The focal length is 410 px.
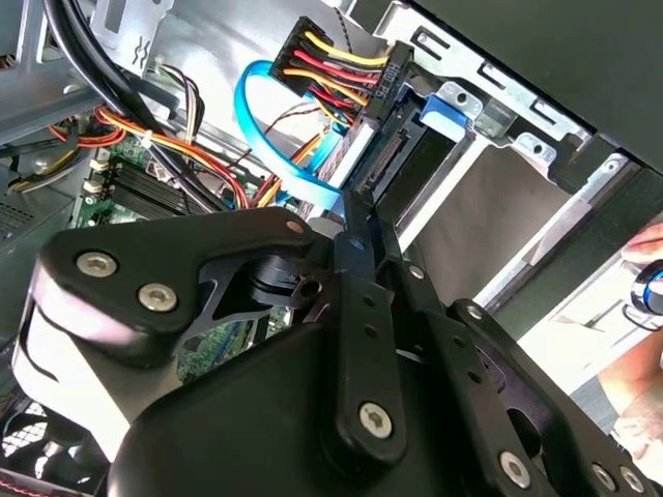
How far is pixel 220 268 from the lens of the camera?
9.2 centimetres

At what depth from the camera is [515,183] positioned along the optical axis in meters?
0.222

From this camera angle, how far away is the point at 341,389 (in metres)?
0.067

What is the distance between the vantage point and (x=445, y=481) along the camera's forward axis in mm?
67

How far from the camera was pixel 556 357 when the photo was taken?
416mm

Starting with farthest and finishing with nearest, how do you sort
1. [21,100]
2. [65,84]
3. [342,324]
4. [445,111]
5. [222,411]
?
[65,84] → [21,100] → [445,111] → [342,324] → [222,411]

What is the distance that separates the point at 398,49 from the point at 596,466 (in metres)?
0.118

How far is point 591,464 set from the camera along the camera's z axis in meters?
0.078

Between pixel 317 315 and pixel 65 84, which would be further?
pixel 65 84

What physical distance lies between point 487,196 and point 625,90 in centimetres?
12.8

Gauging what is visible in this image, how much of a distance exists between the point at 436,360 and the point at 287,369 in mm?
33

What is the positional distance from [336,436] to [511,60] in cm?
11.8

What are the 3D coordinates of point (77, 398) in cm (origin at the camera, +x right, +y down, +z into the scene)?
(-4.4, 2.6, 7.0)

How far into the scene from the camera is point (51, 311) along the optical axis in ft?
0.225

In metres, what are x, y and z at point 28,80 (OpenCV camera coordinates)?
(-0.148, -0.081, 0.198)

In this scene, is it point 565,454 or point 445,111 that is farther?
point 445,111

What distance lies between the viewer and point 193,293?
0.076 meters
